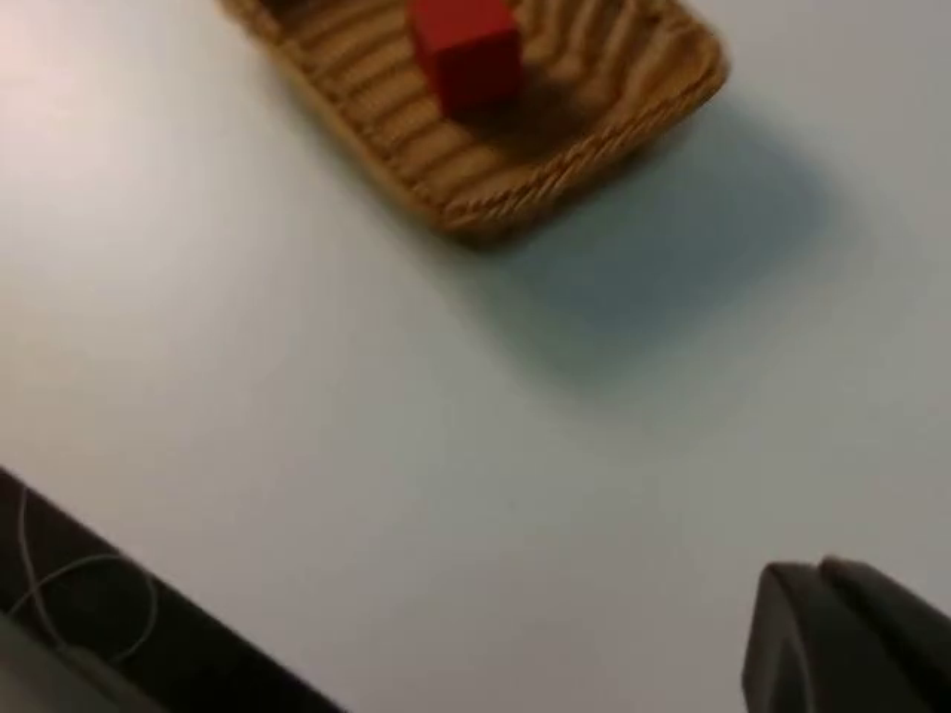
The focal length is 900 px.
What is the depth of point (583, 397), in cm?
45.0
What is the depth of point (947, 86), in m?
0.549
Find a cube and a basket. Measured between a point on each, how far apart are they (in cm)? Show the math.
Cube: at (465, 52), depth ≈ 49.8 cm
Basket: at (505, 190), depth ≈ 44.2 cm
Offset across the image ≈ 8.9 cm
Depth offset = 49.8 - 44.2 = 5.6 cm
Distance = √(offset across the image² + depth offset²) = √(8.9² + 5.6²) = 10.5 cm
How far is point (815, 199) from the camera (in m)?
0.508
